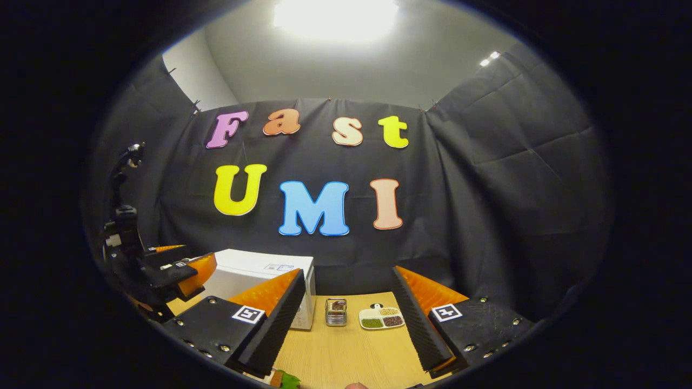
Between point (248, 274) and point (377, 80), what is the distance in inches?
98.85

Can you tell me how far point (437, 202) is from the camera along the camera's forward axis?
877 mm

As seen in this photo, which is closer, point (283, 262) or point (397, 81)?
point (283, 262)

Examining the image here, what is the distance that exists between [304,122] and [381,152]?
0.518m

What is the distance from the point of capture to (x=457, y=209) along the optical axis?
77.4 centimetres

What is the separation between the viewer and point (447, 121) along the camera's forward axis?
0.883 metres

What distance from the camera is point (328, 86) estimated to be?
1910 mm

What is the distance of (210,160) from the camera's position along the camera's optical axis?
2.596 ft

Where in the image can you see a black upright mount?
(121,210)

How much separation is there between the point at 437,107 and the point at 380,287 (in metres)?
1.361

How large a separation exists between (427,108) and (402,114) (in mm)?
383

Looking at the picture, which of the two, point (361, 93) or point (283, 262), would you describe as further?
point (361, 93)

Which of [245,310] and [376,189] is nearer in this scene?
[245,310]

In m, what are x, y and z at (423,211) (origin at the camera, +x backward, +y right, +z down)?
(-0.894, 0.419, 0.082)

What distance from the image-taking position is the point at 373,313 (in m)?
0.486

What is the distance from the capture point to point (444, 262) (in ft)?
2.538

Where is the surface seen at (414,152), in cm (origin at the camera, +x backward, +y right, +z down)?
(-99.6, 42.1, -33.0)

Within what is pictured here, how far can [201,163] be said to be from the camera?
774 millimetres
